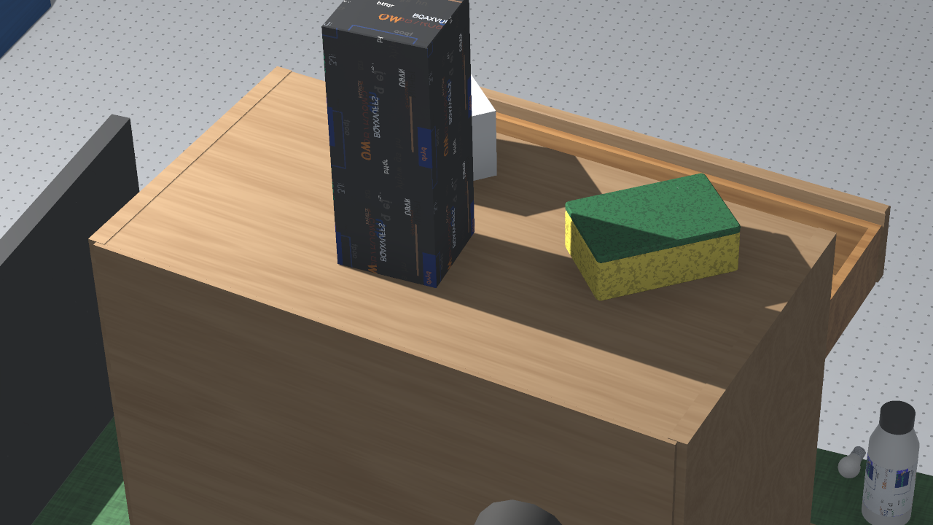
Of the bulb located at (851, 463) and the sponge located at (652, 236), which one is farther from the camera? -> the bulb
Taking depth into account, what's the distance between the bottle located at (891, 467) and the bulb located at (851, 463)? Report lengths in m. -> 0.09 m
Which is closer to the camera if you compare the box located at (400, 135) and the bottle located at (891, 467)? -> the box
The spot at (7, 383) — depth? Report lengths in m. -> 2.22 m
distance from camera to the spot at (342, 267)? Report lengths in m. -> 1.73 m
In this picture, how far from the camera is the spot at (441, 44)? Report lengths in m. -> 1.60 m
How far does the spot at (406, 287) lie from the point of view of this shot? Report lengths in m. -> 1.71 m
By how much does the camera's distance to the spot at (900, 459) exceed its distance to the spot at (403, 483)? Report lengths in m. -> 0.37 m
